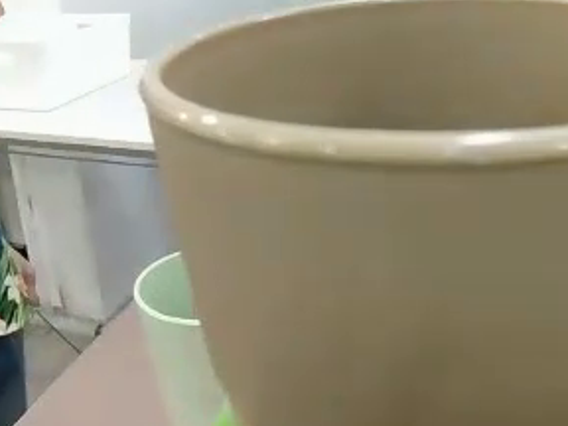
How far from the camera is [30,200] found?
2.191 meters

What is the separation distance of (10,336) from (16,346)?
2.2cm

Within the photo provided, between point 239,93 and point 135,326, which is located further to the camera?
point 135,326

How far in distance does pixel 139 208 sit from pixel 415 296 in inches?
95.63

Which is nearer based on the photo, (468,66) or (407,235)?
(407,235)

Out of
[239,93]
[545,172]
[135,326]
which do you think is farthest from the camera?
[135,326]

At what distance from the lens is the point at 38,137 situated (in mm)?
1258

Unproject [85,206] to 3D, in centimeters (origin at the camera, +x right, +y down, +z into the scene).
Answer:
(-61.2, -1.4, 215.3)

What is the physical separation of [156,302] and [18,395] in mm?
572

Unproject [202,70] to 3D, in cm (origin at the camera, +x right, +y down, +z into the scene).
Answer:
(-1.1, -1.9, 9.6)

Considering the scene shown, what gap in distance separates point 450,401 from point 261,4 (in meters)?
3.530

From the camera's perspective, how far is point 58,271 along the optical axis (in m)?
2.275

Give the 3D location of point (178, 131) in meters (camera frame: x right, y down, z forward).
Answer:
(-0.010, -0.008, 0.067)

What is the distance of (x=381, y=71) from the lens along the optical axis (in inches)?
4.56

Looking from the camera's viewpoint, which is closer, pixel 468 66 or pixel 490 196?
pixel 490 196

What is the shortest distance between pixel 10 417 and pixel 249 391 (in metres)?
0.893

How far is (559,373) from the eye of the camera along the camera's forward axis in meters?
0.064

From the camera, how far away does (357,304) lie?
6.3cm

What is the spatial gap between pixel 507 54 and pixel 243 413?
71mm

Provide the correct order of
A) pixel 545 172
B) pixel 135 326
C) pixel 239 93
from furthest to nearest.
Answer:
pixel 135 326 → pixel 239 93 → pixel 545 172

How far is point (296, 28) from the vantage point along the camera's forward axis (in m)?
0.108

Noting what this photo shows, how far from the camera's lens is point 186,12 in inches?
106.52

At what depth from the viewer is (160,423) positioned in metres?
0.524
